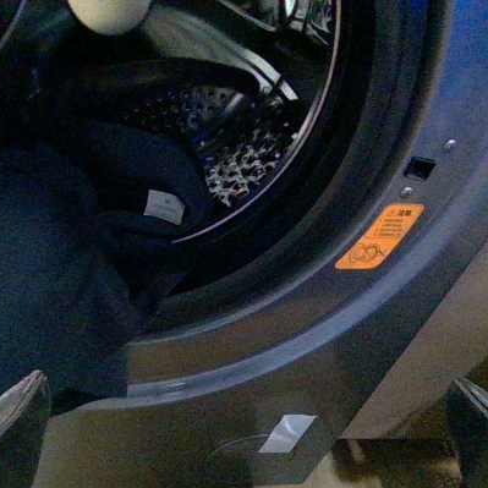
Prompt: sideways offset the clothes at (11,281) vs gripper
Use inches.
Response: 5.4 in to the left, more or less.

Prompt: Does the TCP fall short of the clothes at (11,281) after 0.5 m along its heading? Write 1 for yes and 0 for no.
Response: 0

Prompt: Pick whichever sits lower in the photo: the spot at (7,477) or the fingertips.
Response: In the photo, the spot at (7,477) appears lower than the fingertips.

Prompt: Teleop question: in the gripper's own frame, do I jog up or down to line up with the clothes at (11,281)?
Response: It's down in the gripper's frame.

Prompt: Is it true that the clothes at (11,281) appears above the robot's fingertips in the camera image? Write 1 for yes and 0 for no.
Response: 1.

